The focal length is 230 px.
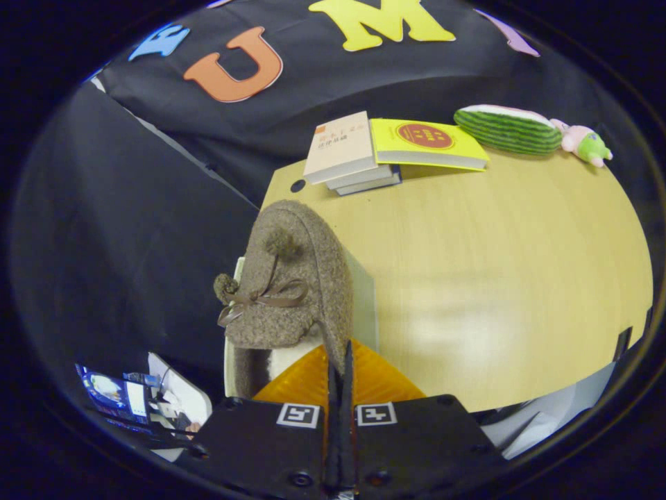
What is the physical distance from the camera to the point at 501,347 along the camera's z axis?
0.263 metres

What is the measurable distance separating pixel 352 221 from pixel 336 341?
427 mm

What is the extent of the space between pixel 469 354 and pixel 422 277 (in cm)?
18.3

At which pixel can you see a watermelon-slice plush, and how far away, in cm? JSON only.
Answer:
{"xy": [505, 128], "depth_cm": 33.3}

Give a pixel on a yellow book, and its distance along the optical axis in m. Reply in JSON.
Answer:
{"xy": [425, 142], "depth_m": 0.429}

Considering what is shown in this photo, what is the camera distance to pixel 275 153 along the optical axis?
0.796 metres

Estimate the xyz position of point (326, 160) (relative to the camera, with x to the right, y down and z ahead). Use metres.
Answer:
(-0.016, -0.239, 0.495)

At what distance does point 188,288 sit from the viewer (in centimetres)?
79.6

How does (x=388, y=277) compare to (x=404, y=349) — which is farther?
(x=388, y=277)

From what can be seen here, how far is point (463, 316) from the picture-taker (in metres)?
0.323

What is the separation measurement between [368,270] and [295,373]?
360mm

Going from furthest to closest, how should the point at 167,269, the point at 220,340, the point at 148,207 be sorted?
the point at 220,340, the point at 167,269, the point at 148,207

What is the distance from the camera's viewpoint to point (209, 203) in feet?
2.807

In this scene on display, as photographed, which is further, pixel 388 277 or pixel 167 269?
pixel 167 269

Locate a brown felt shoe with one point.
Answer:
(293,278)

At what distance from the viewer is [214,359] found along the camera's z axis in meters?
0.854

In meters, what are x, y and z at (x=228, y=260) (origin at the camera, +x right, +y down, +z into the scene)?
(-0.473, 0.052, 0.955)

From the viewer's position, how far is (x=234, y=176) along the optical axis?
2.992 ft

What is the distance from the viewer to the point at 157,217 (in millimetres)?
671

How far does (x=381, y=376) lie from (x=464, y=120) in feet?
2.071
